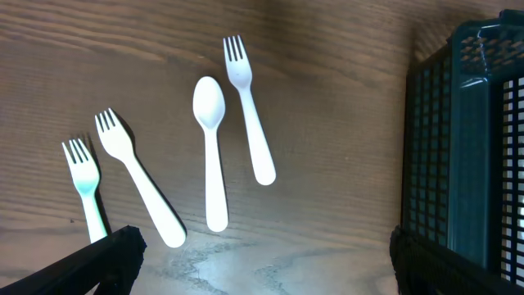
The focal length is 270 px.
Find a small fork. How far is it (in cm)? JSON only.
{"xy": [82, 177], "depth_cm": 26.7}
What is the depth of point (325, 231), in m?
0.290
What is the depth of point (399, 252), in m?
0.088
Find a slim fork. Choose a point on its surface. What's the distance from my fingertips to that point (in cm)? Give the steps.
Where the fingertips would meet: at (261, 242), depth ≈ 9.5 cm
Slim fork: at (249, 115), depth ≈ 28.5 cm
Forward = object depth - fingertip depth = 28.5 - 9.5 = 19.0 cm
Right of the fingertips ≈ -1.5 cm
Down from the fingertips ≈ -6.9 cm
Total distance = √(forward² + right² + down²) = √(19.0² + (-1.5)² + (-6.9)²) = 20.3 cm
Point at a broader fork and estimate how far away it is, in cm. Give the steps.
Pixel: (134, 177)
Edges: (99, 114), (178, 246)
Apparent size = √((178 - 99)² + (246 - 114)²) = 154 px
True size ≈ 16.0 cm
Distance = focal length · true size / apparent size = 270 · 16.0 / 154 = 28.1 cm
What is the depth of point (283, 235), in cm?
28.6
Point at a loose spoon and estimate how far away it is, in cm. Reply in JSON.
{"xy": [211, 152], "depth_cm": 28.3}
